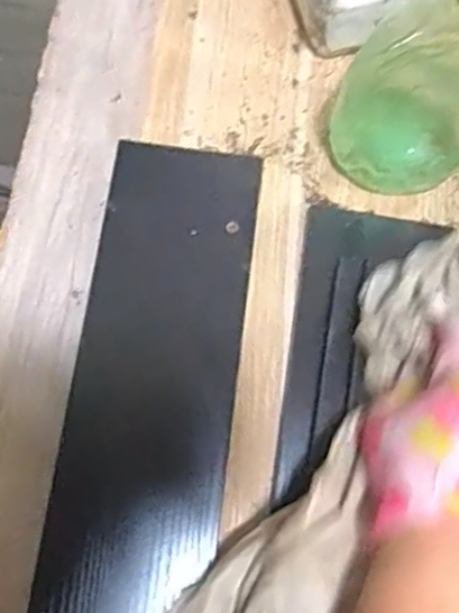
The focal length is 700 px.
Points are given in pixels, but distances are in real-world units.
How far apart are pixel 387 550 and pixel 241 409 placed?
0.148 metres

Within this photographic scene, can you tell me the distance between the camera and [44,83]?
0.501 meters

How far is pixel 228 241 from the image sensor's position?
451 millimetres

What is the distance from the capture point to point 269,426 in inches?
16.86

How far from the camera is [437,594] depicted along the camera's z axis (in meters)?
0.286

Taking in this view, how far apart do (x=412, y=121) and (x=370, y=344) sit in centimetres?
13.8

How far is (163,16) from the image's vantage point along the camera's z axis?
0.507m

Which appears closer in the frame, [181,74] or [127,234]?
[127,234]

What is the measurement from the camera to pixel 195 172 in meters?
0.458

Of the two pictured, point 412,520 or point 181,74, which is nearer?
point 412,520

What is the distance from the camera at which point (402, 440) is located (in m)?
0.327

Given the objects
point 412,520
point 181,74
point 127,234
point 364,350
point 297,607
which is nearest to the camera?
point 412,520

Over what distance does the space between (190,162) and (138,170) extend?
35mm

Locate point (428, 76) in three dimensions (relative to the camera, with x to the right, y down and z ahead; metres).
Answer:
(0.112, -0.130, 0.390)

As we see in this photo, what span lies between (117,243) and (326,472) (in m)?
0.194

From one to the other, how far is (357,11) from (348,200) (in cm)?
12.3

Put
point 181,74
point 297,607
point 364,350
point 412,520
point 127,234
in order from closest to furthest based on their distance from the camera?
point 412,520
point 297,607
point 364,350
point 127,234
point 181,74

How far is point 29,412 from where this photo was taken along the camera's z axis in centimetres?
44.2

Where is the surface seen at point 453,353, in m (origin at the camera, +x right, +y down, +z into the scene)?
(0.110, 0.022, 0.345)

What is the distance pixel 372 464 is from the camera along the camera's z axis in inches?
13.18

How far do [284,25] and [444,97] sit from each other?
161 millimetres

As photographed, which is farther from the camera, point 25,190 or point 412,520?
point 25,190

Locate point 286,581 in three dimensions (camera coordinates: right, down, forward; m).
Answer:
(0.027, 0.130, 0.337)
